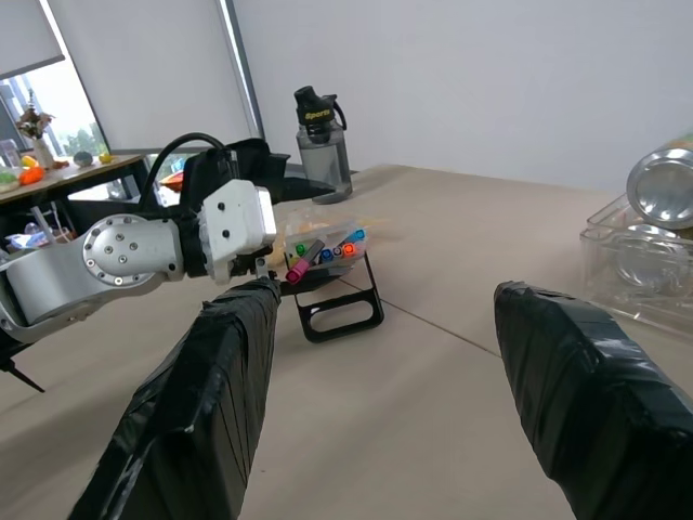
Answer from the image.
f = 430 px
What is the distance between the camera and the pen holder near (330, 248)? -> approximately 37.7 centimeters
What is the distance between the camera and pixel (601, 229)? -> approximately 32.9 centimeters
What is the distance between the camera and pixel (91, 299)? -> approximately 30.0 centimeters
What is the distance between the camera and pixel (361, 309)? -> approximately 40.8 centimeters
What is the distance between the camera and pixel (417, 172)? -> approximately 80.6 centimeters
